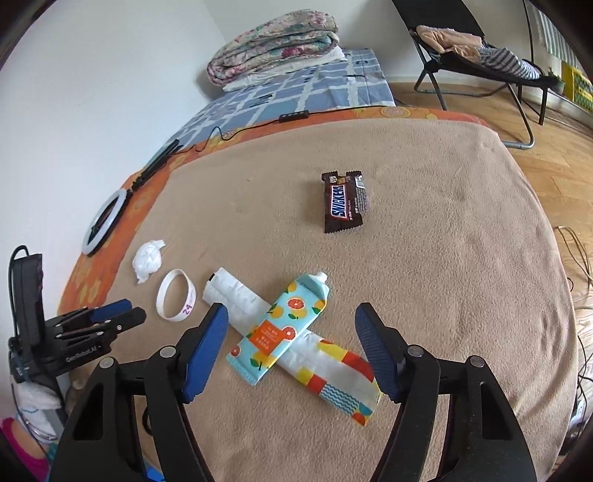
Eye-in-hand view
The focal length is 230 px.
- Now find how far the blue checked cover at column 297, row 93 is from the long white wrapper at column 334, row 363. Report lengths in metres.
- roughly 0.738 metres
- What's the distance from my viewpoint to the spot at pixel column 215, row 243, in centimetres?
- roughly 27.1 centimetres
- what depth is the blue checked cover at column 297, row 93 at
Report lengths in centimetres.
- roughly 61.1 centimetres
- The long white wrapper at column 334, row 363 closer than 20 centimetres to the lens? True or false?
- true
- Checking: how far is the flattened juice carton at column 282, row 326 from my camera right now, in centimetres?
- roughly 16.5 centimetres
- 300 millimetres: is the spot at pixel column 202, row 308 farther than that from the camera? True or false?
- false
